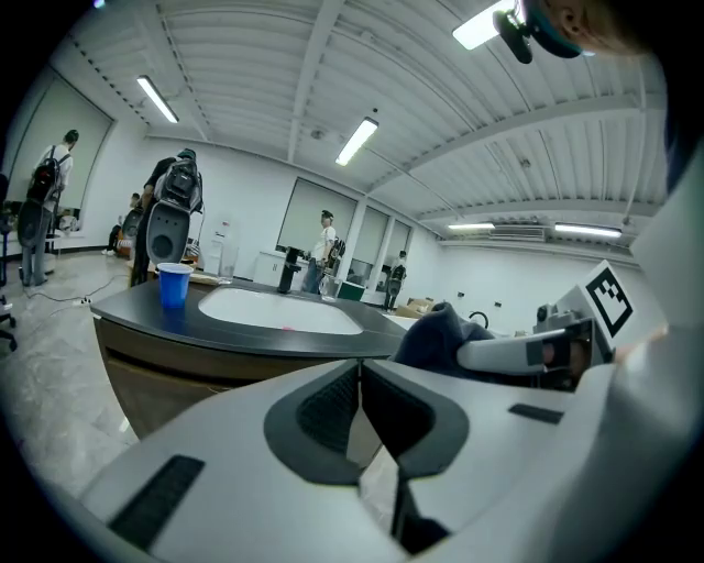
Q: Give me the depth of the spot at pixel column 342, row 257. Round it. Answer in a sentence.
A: Along the camera's viewing axis, the spot at pixel column 342, row 257 is 13 feet out.
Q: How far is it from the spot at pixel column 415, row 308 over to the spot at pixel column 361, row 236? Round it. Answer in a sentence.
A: Measured point to point, the spot at pixel column 415, row 308 and the spot at pixel column 361, row 236 are 7 feet apart.
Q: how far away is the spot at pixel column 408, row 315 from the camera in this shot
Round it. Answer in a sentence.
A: The scene depth at the spot at pixel column 408, row 315 is 10 feet.
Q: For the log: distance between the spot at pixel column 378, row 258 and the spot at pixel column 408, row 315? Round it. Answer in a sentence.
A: Measured point to point, the spot at pixel column 378, row 258 and the spot at pixel column 408, row 315 are 7 feet apart.
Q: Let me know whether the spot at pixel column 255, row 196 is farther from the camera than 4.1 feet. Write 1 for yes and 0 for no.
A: 1
